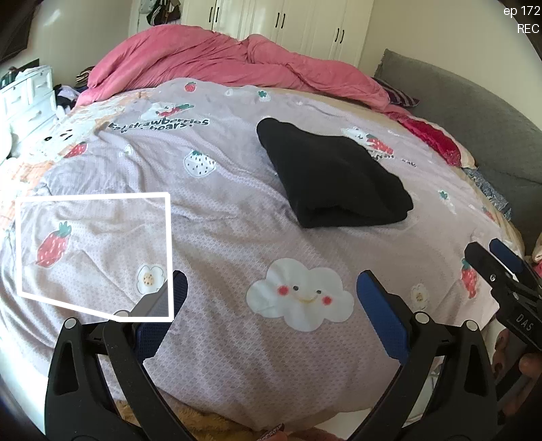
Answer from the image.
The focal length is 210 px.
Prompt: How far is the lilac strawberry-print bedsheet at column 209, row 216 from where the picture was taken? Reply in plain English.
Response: The lilac strawberry-print bedsheet at column 209, row 216 appears at a camera distance of 23.8 cm.

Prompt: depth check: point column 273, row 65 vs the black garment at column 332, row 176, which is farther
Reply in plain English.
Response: Of the pair point column 273, row 65 and the black garment at column 332, row 176, the one farther out is point column 273, row 65.

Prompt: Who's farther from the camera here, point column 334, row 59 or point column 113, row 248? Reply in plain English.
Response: Between point column 334, row 59 and point column 113, row 248, the one lying at greater depth is point column 334, row 59.

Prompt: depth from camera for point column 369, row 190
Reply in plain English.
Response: Relative to the camera, point column 369, row 190 sits at a depth of 25.5 cm.

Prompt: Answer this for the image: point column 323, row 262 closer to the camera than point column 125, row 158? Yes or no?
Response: Yes

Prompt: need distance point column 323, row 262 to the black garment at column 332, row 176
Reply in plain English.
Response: The Euclidean distance from point column 323, row 262 to the black garment at column 332, row 176 measures 10.4 cm.

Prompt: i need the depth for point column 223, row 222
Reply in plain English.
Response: Measured from the camera, point column 223, row 222 is 23.6 cm away.

